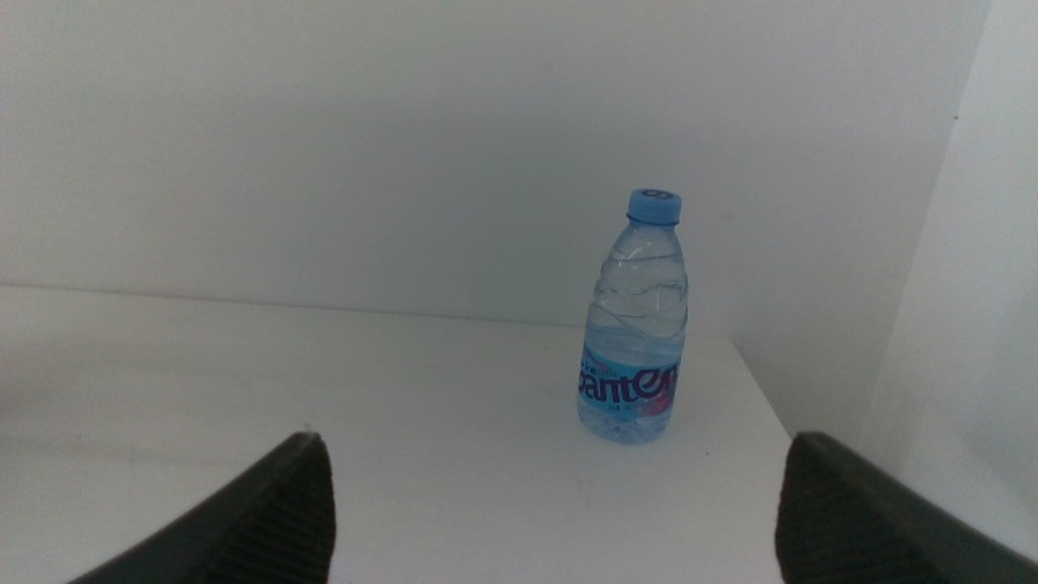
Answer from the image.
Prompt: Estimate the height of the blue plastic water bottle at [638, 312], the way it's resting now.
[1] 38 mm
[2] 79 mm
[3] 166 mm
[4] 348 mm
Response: 3

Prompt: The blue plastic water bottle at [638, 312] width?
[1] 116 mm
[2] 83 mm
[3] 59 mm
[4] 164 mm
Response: 3

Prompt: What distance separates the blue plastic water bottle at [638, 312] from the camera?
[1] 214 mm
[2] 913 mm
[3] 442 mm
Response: 3

